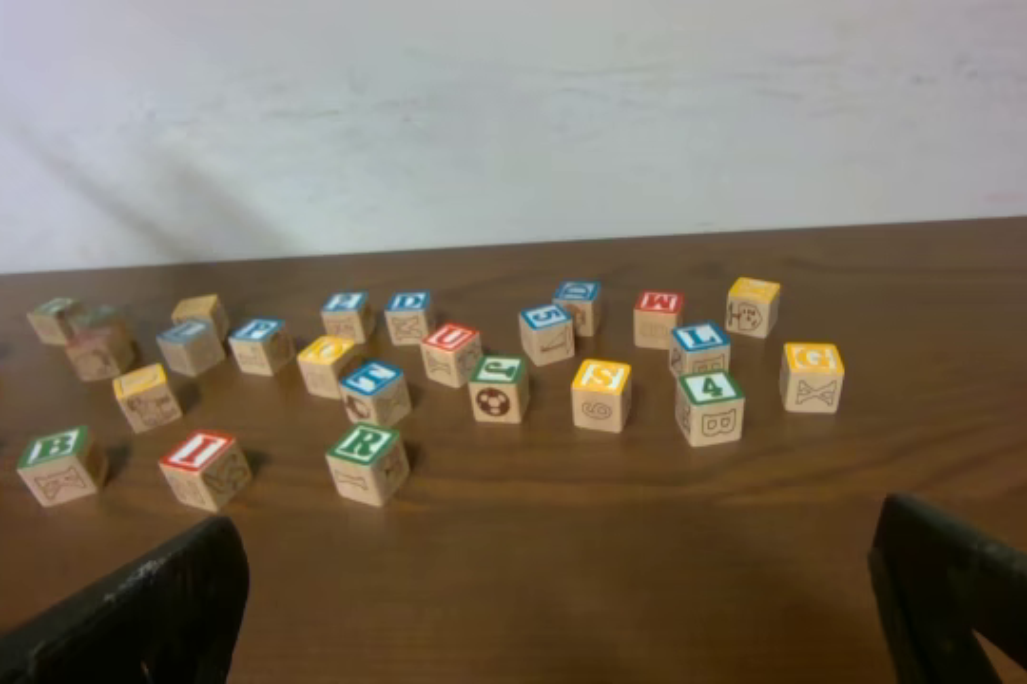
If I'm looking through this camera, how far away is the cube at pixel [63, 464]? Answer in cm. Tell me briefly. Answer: Approximately 34.4 centimeters.
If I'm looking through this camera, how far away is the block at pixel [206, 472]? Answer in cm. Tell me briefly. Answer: Approximately 32.7 centimeters.
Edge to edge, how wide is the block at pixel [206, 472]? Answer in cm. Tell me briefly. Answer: About 4.4 centimeters.
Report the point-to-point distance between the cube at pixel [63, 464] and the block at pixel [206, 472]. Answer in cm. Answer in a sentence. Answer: They're about 9.2 centimeters apart.
